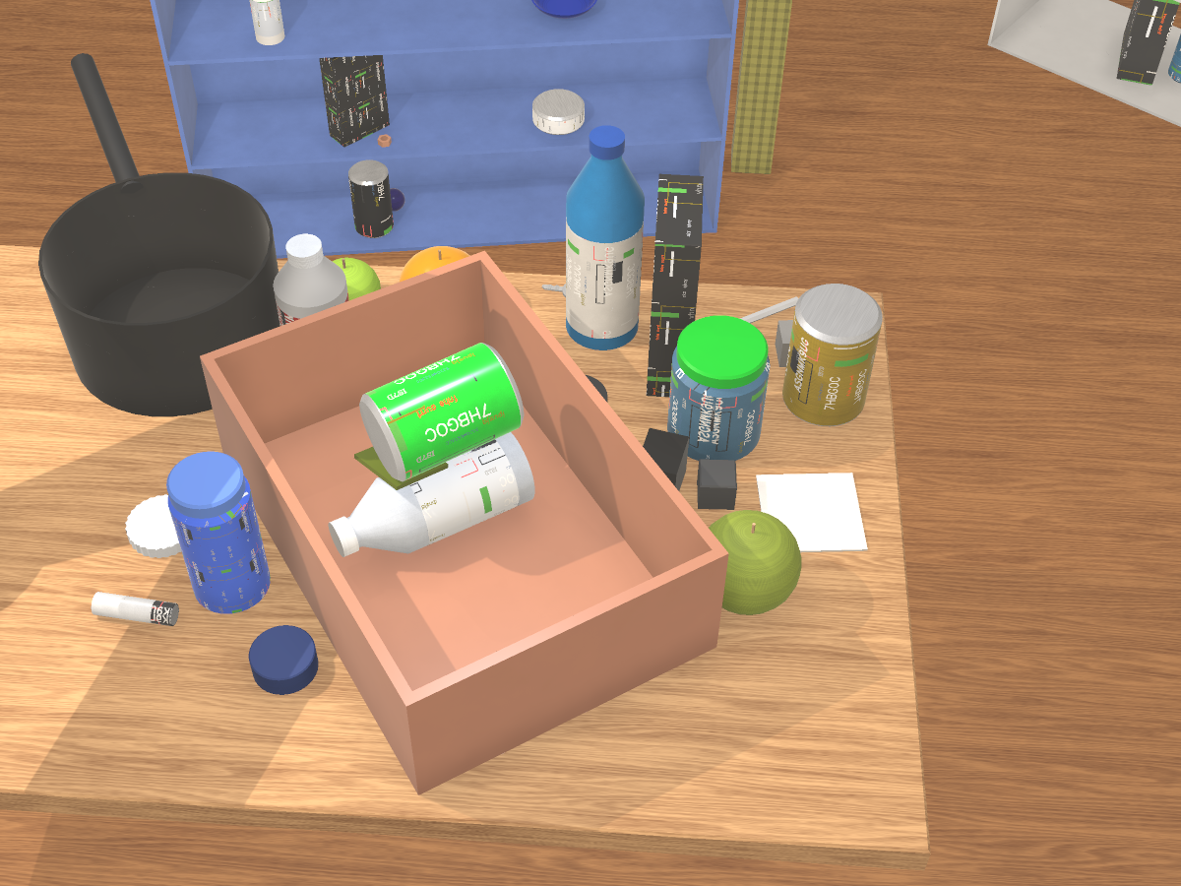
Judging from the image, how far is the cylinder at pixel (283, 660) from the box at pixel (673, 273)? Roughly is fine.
0.4 meters.
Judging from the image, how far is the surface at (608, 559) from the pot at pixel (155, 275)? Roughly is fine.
0.5 meters.
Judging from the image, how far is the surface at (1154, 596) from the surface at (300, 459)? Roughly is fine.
1.4 meters.
